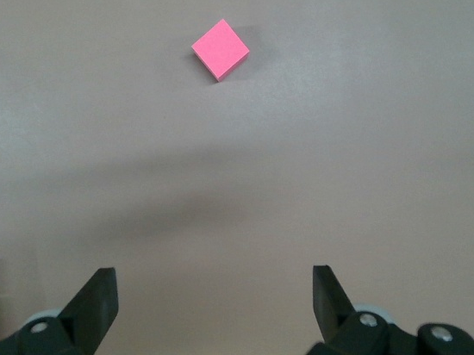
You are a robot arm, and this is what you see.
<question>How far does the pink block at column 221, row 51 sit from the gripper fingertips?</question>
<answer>36.7 centimetres.</answer>
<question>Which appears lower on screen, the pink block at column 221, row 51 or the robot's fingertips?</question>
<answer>The robot's fingertips.</answer>
